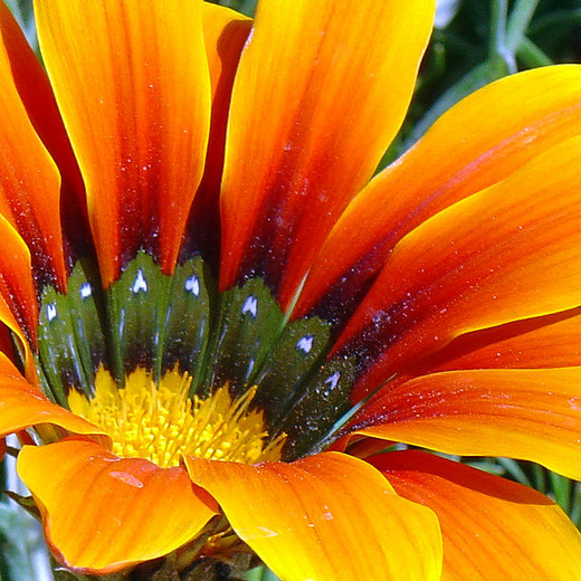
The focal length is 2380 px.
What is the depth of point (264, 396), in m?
0.188
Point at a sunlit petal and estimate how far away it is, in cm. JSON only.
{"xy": [124, 45], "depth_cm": 17.4}
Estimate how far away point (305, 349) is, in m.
0.184
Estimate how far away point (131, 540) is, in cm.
14.0
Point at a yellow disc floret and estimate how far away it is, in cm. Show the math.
Pixel: (175, 420)
Opposite edges: (67, 398), (282, 440)
Span in the image = √((282 − 67)² + (440 − 398)²) = 219 px
Real span ≈ 1.7 cm
Distance from the camera = focal length × real span / span in the image = 2380 × 1.7 / 219 = 18.5 cm
